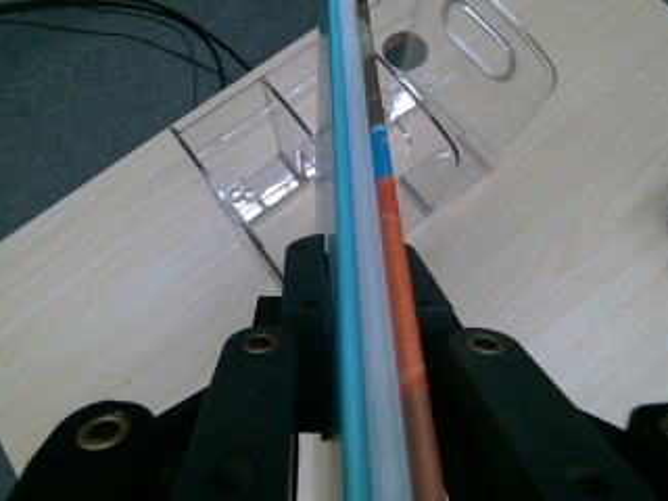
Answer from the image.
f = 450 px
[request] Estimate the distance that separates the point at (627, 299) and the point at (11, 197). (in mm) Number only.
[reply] 1362
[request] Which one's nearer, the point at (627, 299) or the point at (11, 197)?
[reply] point at (627, 299)
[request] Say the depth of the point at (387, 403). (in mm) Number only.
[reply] 66
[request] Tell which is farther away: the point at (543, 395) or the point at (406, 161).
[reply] point at (406, 161)
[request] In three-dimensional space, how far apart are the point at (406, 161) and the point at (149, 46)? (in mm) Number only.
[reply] 1128
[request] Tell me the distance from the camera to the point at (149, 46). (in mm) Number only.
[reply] 1270
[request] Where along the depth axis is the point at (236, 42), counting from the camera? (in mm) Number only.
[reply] 1273
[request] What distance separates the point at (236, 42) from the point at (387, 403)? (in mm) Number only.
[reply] 1384
